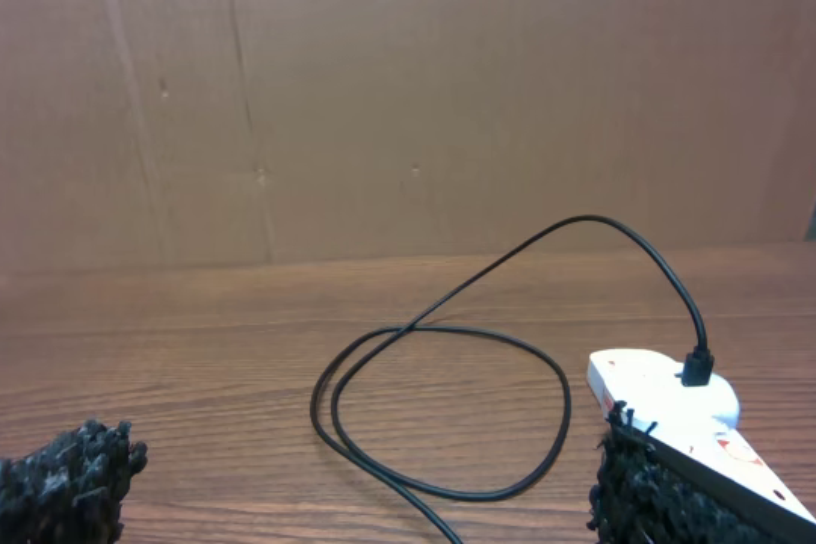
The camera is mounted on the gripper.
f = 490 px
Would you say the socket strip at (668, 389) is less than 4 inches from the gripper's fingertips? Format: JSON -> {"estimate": false}
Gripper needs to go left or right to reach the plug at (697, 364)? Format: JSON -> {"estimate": "right"}
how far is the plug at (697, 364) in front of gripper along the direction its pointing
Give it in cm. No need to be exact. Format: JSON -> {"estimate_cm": 17}
